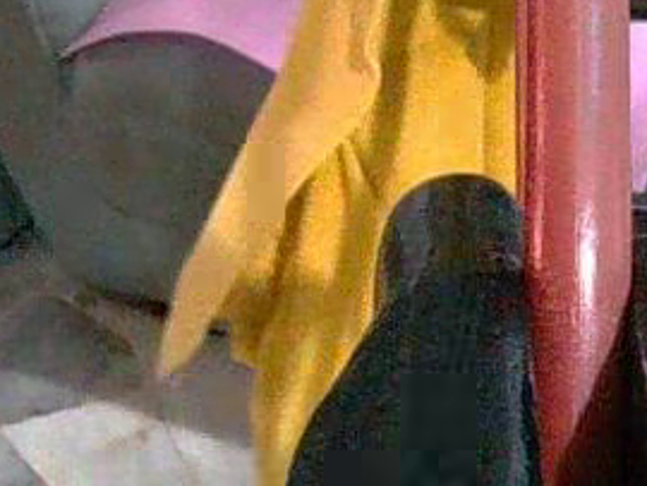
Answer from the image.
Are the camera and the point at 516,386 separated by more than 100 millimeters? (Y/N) N
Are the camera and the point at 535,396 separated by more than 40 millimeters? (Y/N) Y
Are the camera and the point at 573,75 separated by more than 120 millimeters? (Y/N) N
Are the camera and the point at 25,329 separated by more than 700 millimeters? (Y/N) Y
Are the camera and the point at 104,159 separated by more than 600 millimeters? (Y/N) Y
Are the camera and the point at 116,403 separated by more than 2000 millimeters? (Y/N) N
